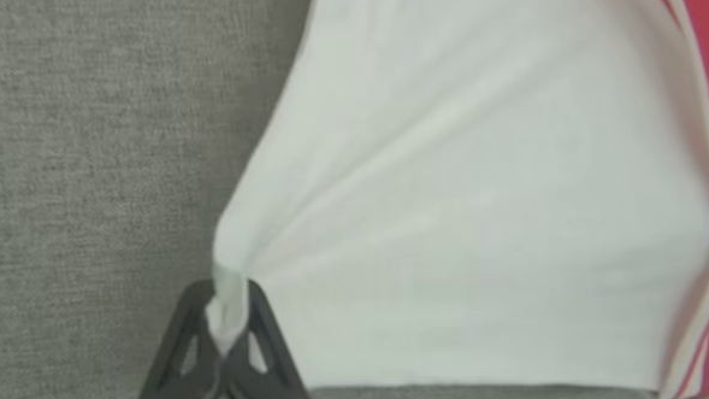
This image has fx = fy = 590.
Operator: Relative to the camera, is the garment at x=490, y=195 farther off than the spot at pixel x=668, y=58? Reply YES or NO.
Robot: NO
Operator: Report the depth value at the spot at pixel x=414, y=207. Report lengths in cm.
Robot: 15.4 centimeters or so.
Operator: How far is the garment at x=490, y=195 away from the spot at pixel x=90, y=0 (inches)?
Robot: ~4.4 inches
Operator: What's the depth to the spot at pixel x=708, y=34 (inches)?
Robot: 8.2 inches from the camera.
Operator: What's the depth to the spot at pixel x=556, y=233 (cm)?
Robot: 17.0 centimeters or so.
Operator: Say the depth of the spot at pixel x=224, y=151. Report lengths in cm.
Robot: About 14.8 centimeters.
